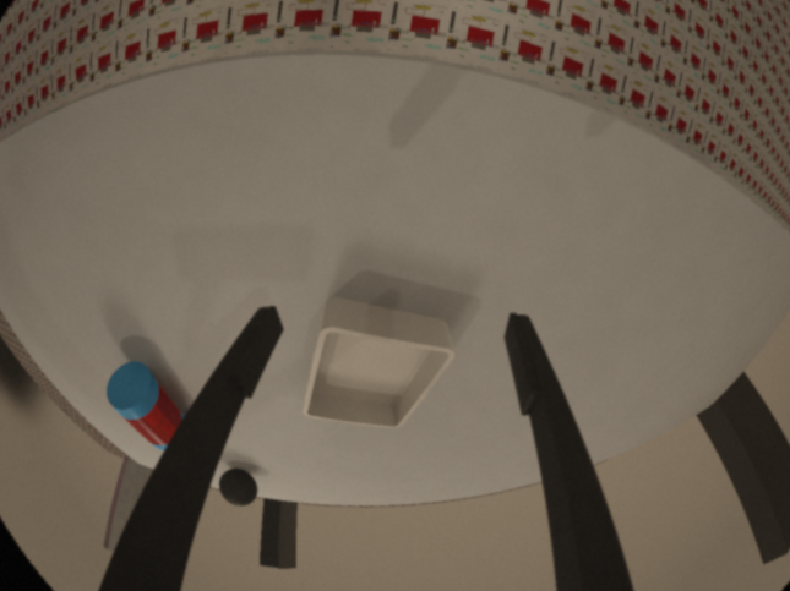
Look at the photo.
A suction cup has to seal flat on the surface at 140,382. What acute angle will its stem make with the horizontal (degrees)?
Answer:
0°
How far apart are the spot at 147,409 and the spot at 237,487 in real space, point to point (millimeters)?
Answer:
207 mm
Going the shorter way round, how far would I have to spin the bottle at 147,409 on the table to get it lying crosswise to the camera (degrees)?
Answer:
85°
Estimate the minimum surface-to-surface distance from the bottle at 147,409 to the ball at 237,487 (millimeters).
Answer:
113 mm
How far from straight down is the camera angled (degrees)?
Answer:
40°
